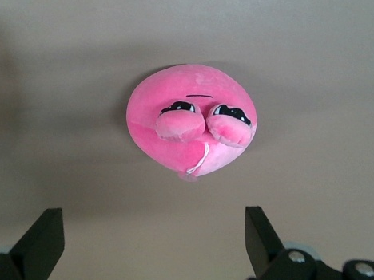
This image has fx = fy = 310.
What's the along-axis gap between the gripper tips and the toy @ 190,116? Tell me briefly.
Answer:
Close to 0.167 m.
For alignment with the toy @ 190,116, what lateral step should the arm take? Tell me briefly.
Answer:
From here, 0.029 m to the right.
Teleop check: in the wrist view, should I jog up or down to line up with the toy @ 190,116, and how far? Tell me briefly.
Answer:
Should be 0.023 m up.
